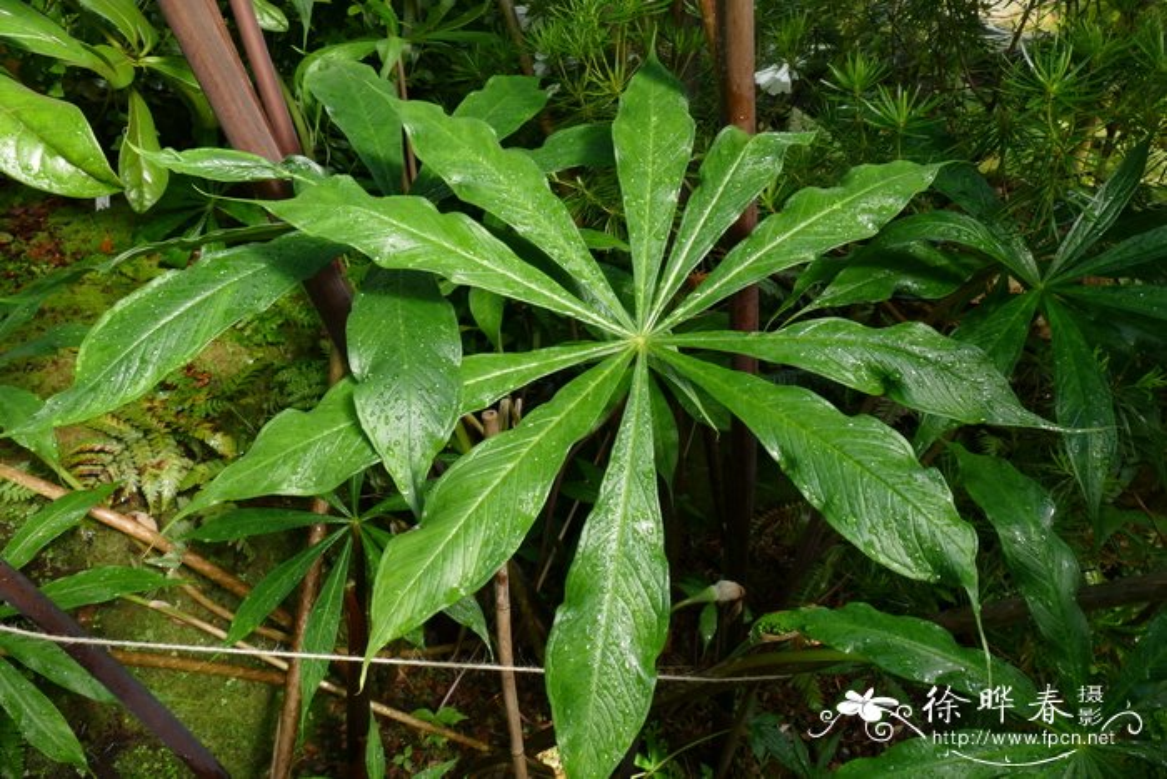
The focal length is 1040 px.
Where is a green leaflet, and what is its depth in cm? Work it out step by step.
Pixel: (889, 366)
Edge pixels: (669, 339), (1052, 426)
Apparent span = √((1052 − 669)² + (426 − 339)²) = 393 px
Real span ≈ 18.0 cm
Distance = focal length × real span ÷ apparent span = 1040 × 18.0 ÷ 393 = 47.6 cm
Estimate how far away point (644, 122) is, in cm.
54.4
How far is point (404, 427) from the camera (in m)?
0.451
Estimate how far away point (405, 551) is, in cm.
43.4
